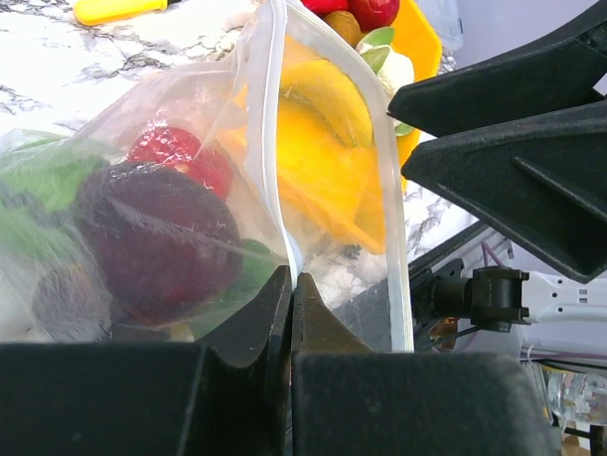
Is a yellow tray in the frame?
Answer:
Yep
Tell me how far into the scene the spot at [514, 218] sits, measured from the camera. Measure in cm. Roughly is fine.
Answer:
14 centimeters
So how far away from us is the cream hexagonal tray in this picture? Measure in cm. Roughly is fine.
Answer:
I can't spot any cream hexagonal tray.
